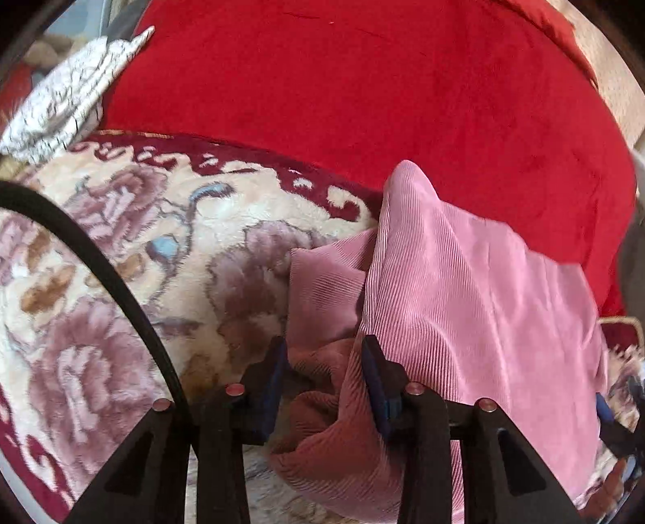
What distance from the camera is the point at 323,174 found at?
252 millimetres

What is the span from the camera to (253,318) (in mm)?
147

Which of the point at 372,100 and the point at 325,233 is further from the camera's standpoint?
the point at 372,100

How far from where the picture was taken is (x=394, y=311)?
0.386 ft

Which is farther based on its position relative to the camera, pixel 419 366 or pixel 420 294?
pixel 420 294

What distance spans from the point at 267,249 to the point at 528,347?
245 mm

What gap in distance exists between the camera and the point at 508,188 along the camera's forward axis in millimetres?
297

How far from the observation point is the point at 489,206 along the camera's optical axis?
0.997 feet

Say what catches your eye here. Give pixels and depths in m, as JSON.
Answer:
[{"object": "flowered blanket", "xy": [118, 263], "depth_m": 0.136}, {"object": "red bedspread", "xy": [363, 92], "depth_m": 0.274}]

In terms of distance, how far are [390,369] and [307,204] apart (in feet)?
0.535

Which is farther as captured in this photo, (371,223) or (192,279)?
(371,223)

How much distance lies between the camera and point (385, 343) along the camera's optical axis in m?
0.108

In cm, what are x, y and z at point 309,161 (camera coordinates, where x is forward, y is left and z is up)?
(28.7, 1.6, 12.3)

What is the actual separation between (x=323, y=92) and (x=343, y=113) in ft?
0.136

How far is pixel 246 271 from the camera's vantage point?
162mm

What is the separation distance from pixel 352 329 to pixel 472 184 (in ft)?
1.007

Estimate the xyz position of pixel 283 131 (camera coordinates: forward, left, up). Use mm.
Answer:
(285, 50, 168)

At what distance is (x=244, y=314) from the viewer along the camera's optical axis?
146mm
